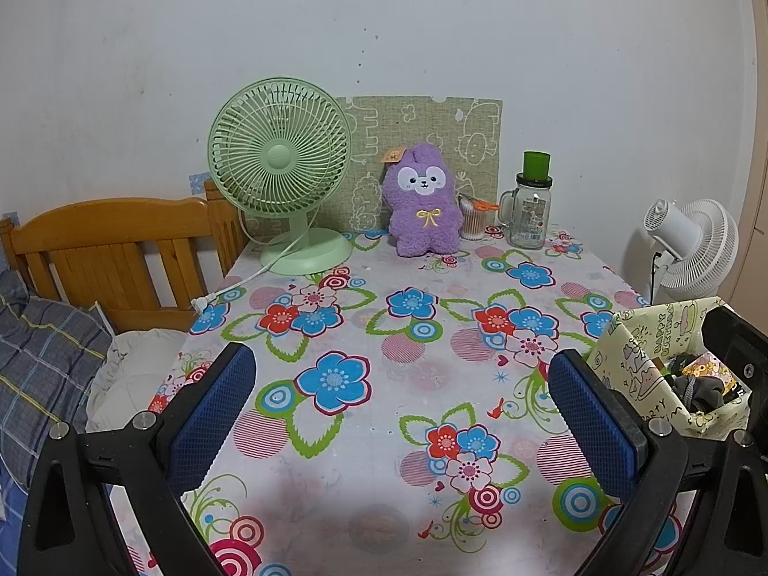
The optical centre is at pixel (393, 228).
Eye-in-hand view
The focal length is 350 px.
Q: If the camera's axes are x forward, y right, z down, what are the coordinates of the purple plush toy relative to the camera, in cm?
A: [62.8, 4.7, -4.3]
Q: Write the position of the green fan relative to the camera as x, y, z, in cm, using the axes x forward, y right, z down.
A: [45.4, -16.5, -14.1]
